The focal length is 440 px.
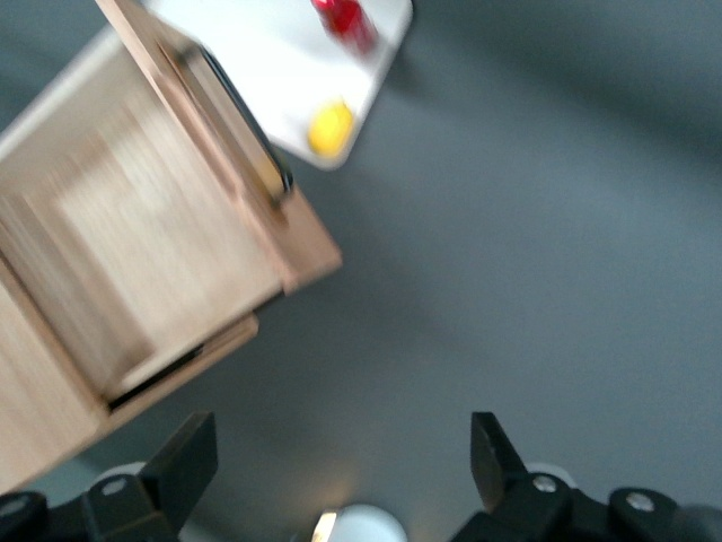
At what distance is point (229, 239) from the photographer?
436mm

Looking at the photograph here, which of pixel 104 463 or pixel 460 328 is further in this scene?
pixel 104 463

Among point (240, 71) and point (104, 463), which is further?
point (104, 463)

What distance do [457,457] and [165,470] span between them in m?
0.679

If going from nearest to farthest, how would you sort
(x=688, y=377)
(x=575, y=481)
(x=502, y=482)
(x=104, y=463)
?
1. (x=502, y=482)
2. (x=688, y=377)
3. (x=575, y=481)
4. (x=104, y=463)

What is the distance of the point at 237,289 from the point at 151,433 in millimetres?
552

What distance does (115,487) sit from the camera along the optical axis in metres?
0.098

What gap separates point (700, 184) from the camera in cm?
55.6

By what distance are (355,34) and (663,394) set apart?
65.6cm

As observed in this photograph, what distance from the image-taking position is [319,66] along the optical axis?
24.62 inches

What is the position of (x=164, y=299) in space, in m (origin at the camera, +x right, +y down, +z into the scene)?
(-0.216, 0.030, 0.463)

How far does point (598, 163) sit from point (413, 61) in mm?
285

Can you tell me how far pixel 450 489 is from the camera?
2.367ft

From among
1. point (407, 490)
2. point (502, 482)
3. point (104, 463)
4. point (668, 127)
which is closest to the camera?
point (502, 482)

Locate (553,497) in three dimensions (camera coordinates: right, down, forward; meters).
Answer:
(0.040, 0.048, 0.091)

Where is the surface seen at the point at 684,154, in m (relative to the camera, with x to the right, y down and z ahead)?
(0.409, -0.151, 0.553)

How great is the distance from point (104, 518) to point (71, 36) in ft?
2.794

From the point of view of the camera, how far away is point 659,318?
599 millimetres

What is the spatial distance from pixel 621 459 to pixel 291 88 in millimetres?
744

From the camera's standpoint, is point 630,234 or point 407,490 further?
point 407,490

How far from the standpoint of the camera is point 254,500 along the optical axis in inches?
31.75

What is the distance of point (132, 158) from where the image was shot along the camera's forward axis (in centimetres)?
44.2

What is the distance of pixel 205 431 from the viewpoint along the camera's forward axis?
134 mm
